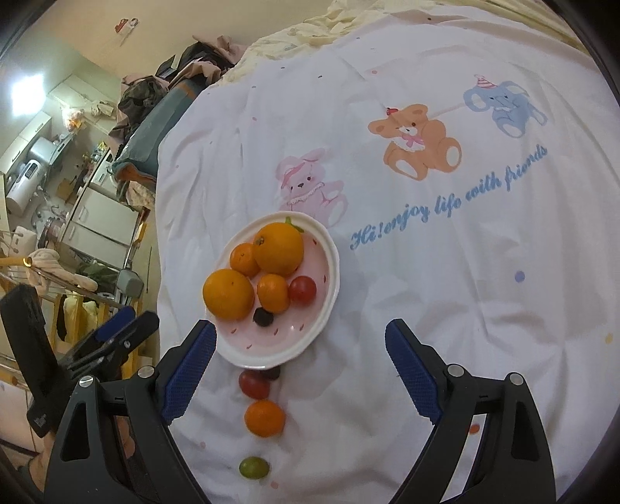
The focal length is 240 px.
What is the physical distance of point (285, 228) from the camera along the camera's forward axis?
268 mm

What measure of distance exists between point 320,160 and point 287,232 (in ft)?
0.417

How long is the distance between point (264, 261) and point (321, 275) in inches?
2.58

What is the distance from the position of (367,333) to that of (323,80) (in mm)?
473

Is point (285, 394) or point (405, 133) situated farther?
point (405, 133)

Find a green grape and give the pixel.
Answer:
[254,466]

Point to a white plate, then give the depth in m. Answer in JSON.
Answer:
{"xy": [327, 298], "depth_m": 0.232}

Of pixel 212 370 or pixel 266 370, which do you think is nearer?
pixel 266 370

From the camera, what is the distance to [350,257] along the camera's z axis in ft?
0.806

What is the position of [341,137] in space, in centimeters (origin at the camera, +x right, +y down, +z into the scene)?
(5.9, -17.3, 31.0)

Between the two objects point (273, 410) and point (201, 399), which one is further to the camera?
point (201, 399)

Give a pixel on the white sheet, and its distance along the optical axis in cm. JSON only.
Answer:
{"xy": [445, 271], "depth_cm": 18.8}

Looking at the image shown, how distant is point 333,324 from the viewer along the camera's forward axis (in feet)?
0.758

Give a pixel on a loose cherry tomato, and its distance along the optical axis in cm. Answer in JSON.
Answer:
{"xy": [254, 384], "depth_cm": 23.4}

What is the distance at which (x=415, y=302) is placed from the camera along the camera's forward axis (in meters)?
0.185

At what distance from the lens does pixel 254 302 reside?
0.298 metres

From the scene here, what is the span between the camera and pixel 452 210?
20.2 centimetres

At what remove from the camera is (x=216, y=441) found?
0.228 meters

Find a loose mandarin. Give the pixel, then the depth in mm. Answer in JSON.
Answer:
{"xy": [266, 418], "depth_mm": 202}

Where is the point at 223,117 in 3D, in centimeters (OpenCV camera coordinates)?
(-21.1, -38.3, 54.4)

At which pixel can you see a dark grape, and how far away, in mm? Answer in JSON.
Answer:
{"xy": [263, 317], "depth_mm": 264}

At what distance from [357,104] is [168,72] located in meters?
1.181

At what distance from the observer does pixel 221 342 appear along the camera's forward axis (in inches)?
10.70
